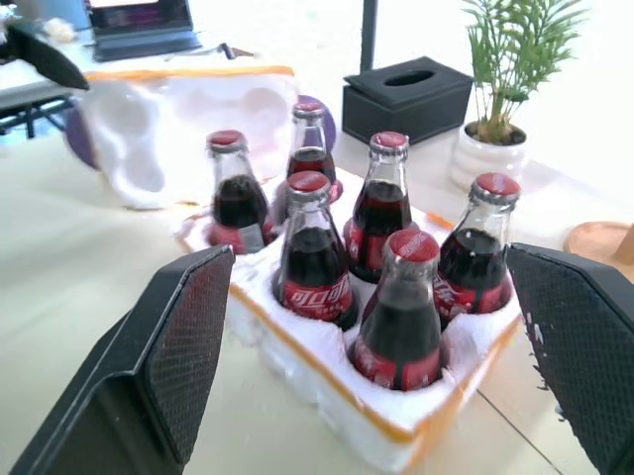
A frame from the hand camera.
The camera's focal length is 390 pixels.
What's the depth to the crate near 386,417? (Unit: mm) Roughly is fine. Leave out the unit.
Answer:
211
Estimate the distance between the camera and the point at 331,441. (Unit: mm) Roughly is fine. Leave out the unit.
Answer:
290
Find the distance between the point at 50,423 and the camera. (Unit: mm) Roughly is fine. Leave out the unit.
Answer:
51
I'd like to know which is nearer the camera: the point at 503,441 or the point at 618,447.
Answer:
point at 618,447
between the point at 153,199 and the point at 137,112 which is further from camera
Answer:
point at 153,199
The point at 568,334 — depth? (Unit: mm) Roughly is fine. Leave out the unit.
Answer:
75
